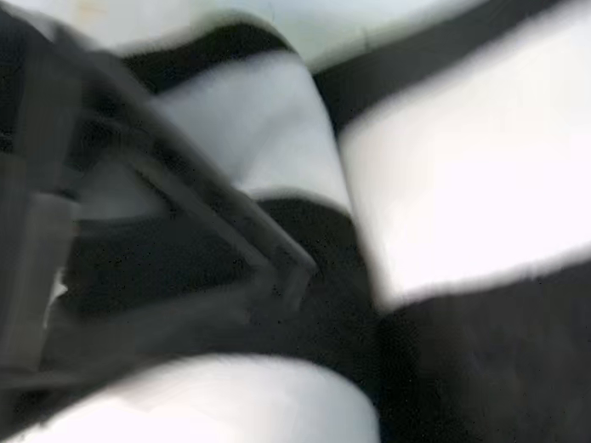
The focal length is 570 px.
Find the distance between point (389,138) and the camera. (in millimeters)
194 mm
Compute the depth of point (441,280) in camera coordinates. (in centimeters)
16.3 cm
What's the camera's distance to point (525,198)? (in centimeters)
16.5 cm
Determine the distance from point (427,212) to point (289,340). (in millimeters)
68 mm
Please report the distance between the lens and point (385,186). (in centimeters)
18.4 cm
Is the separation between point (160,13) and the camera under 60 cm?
yes
